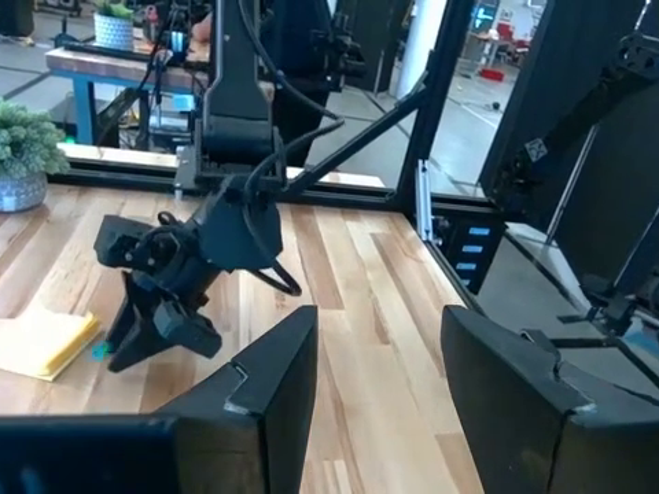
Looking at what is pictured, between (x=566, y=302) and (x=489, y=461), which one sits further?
(x=566, y=302)

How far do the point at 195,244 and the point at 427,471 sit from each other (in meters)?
0.287

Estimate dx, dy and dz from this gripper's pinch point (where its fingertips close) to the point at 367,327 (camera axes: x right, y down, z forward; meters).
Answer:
(0.033, 0.081, 0.447)

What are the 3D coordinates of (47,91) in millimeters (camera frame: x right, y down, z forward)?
(-2283, -1263, 3676)

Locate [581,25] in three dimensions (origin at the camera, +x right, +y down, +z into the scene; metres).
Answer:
(1.441, -1.268, 2.470)

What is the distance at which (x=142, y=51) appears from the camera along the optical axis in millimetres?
1730

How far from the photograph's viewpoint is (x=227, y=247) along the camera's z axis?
363 millimetres

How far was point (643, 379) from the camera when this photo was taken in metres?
1.935

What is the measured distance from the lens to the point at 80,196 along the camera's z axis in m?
0.714

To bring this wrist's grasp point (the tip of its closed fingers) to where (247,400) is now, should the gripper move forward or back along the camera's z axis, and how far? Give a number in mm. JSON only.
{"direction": "back", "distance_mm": 47}

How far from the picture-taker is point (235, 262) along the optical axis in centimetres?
36.4

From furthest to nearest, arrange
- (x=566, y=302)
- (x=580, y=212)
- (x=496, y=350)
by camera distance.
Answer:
(x=580, y=212), (x=566, y=302), (x=496, y=350)

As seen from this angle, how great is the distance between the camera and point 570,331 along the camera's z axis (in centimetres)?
217.0

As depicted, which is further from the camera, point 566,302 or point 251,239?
point 566,302

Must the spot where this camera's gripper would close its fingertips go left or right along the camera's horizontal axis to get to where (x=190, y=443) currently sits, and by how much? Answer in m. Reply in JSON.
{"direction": "left", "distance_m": 0.026}

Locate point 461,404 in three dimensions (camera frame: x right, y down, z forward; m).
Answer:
(0.028, 0.033, 0.092)

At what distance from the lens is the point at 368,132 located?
0.793 meters

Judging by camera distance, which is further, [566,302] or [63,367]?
[566,302]

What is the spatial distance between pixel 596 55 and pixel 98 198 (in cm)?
273.2

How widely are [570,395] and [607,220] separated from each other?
2733 millimetres

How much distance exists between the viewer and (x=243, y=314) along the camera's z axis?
0.536 meters

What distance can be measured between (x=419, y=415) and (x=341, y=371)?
94 mm

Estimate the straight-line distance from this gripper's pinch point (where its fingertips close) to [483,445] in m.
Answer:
0.035

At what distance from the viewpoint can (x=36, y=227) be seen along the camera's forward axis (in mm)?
617

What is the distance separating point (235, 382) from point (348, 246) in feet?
2.168

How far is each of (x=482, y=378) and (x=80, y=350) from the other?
0.461 m

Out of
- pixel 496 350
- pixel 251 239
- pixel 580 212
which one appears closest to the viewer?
pixel 496 350
